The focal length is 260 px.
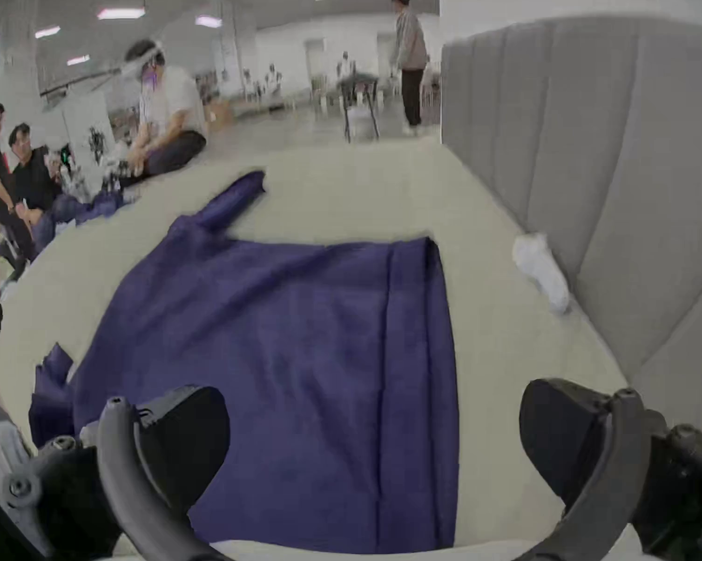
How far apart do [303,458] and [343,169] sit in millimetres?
686

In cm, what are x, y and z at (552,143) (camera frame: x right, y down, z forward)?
(29.4, -19.6, 27.6)

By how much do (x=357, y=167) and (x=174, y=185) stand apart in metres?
0.728

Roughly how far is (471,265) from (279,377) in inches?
11.88

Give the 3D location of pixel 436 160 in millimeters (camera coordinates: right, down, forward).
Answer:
(252, -357, 705)

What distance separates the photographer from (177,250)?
431 mm

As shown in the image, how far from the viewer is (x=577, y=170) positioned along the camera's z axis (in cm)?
23.9

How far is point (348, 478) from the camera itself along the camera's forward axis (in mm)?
187

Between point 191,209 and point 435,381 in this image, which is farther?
point 191,209

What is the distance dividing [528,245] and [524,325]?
12.5cm

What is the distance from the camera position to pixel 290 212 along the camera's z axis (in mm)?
538

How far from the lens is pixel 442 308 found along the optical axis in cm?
30.2

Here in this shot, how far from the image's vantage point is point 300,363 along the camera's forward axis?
0.276m

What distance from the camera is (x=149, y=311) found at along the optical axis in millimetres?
347

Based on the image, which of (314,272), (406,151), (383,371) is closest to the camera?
(383,371)

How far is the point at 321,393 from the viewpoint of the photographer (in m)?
0.248

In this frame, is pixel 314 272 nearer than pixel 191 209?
Yes

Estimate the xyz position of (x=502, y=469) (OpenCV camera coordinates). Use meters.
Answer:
(0.129, 0.175, 0.174)

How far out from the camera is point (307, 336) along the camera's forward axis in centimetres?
30.3

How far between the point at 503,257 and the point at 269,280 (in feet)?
1.176

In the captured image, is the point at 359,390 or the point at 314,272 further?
the point at 314,272

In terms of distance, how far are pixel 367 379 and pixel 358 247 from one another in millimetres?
204

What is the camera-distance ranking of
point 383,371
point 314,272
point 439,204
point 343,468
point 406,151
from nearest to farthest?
point 343,468
point 383,371
point 314,272
point 439,204
point 406,151
